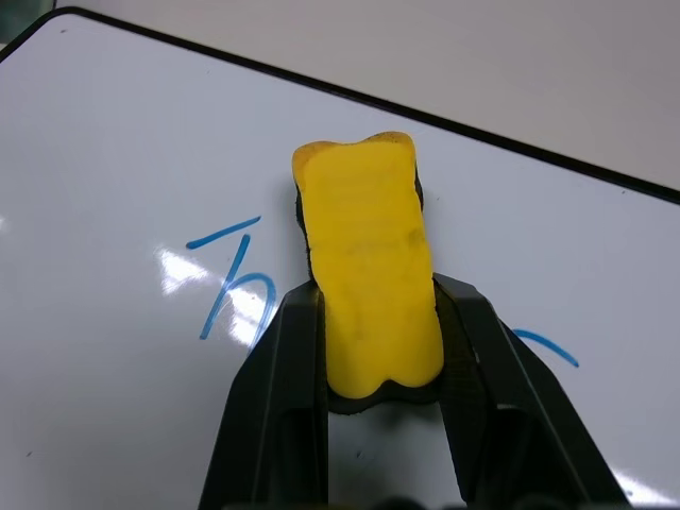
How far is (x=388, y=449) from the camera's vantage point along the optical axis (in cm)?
9.8

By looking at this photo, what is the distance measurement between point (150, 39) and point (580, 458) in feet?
0.623

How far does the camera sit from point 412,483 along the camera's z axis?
9.5 cm

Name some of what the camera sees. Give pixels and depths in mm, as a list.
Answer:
- short blue stroke (547, 344): 106 mm
- eraser (367, 281): 94 mm
- drawings (228, 281): 122 mm

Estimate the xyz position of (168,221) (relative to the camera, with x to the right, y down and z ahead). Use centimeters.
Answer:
(-5.2, -1.0, 13.1)

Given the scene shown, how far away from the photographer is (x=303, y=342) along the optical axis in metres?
0.073

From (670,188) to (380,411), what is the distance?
0.106 metres

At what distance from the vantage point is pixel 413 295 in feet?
0.303

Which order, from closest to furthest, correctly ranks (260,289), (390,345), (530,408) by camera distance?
(530,408) < (390,345) < (260,289)

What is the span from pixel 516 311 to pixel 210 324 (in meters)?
0.083

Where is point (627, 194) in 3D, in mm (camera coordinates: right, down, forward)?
(85, -17, 121)

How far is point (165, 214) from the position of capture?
0.133 meters

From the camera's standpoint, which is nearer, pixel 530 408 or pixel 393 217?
pixel 530 408

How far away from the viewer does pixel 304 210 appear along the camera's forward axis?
103 millimetres

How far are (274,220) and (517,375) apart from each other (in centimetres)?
8.5

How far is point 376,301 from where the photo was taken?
9.2 centimetres

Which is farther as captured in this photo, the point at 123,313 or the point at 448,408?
the point at 123,313

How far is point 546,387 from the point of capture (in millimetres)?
66
